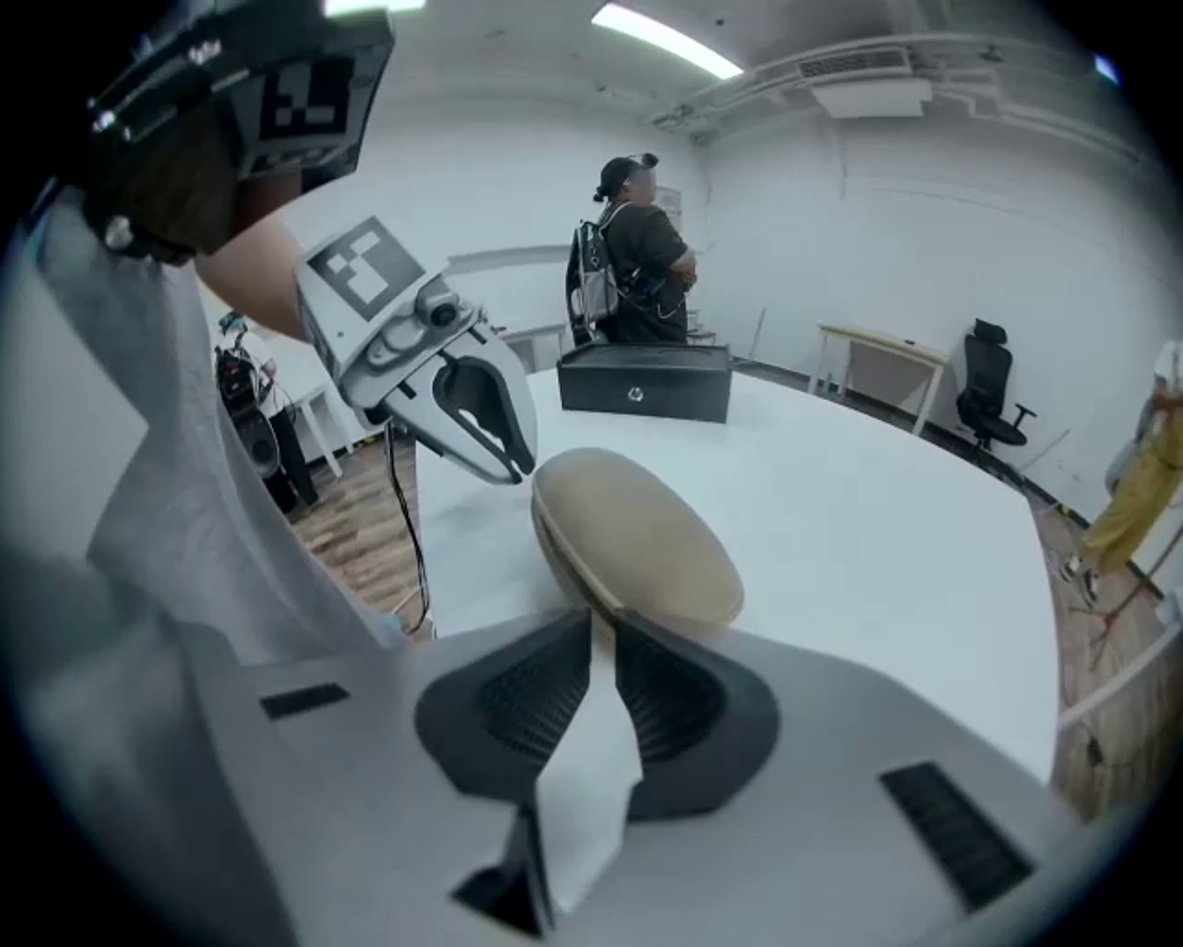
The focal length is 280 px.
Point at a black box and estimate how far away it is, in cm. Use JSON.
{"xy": [642, 385], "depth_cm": 37.1}
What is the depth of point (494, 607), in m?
0.170
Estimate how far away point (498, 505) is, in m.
0.253
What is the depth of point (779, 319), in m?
2.904
